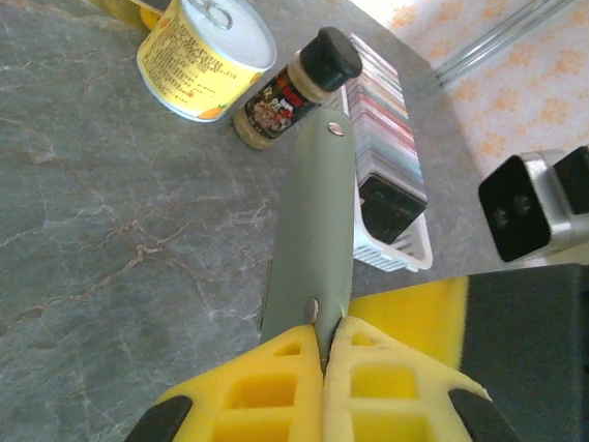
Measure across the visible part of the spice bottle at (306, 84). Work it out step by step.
Real span ≈ 10.9 cm
Endpoints: (247, 144), (350, 41)
Span in pixels = √((350 − 247)² + (144 − 41)²) = 146 px
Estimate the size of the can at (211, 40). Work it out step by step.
Real span ≈ 9.4 cm
Endpoints: (155, 96), (248, 4)
Span in pixels = √((248 − 155)² + (96 − 4)²) = 131 px
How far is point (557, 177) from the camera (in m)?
0.164
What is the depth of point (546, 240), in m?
0.164
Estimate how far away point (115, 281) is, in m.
0.203
